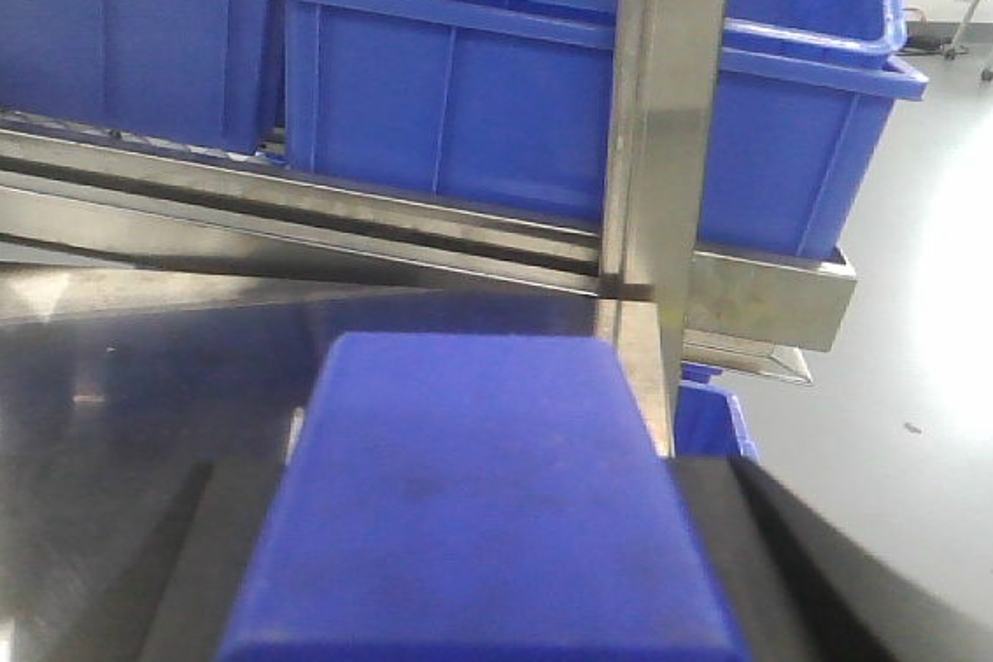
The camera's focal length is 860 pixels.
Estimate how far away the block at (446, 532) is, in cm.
8.1
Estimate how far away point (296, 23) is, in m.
0.622
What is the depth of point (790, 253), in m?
0.636
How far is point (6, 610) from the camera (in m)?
0.359
